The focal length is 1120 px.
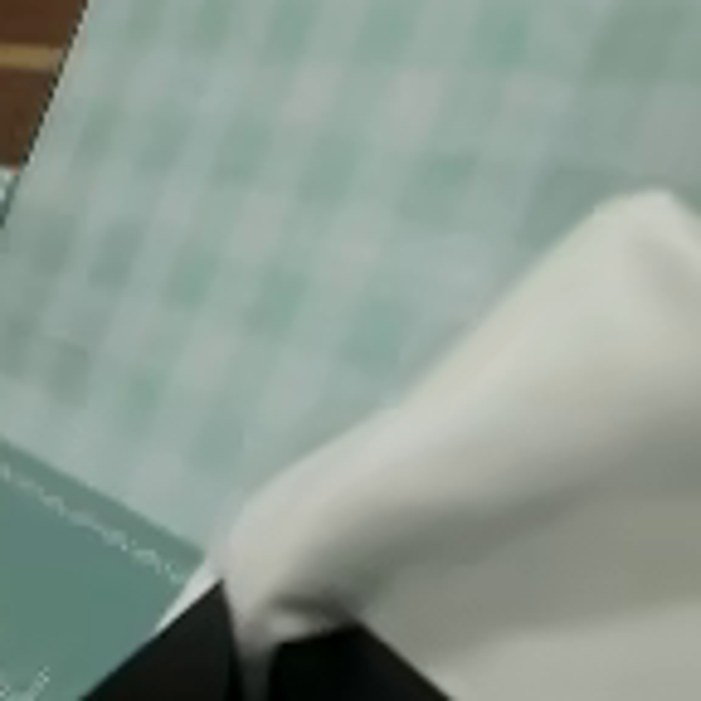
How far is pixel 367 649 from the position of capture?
158 mm

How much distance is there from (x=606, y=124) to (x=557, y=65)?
0.145 ft

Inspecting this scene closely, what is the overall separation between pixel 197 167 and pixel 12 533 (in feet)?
0.883

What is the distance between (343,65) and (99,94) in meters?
0.228

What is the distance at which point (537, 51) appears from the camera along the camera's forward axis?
549 mm

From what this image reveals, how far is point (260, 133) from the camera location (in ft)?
2.175

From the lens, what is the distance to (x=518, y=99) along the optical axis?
548 mm

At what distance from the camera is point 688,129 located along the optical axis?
48.9 cm

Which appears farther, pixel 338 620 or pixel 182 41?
pixel 182 41

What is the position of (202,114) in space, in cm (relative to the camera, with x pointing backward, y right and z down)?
(-70.2, -9.4, -14.9)

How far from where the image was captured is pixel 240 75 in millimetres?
686

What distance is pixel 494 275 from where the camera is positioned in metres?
0.531

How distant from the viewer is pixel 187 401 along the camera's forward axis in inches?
25.44

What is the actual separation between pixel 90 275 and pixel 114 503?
0.164 m

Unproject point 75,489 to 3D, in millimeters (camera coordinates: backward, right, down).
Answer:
(-690, -173, 88)

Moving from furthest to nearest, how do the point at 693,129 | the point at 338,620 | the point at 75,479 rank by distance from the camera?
the point at 75,479, the point at 693,129, the point at 338,620

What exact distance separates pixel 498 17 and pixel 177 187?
0.231 m

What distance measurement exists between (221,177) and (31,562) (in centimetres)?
27.3

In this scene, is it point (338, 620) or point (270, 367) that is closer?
point (338, 620)

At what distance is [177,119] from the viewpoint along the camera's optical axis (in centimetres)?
71.6

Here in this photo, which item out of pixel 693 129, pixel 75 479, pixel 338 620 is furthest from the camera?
pixel 75 479

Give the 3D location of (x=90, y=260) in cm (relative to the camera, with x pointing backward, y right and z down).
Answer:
(-73.9, -17.4, -6.1)

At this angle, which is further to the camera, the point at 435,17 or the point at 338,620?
the point at 435,17
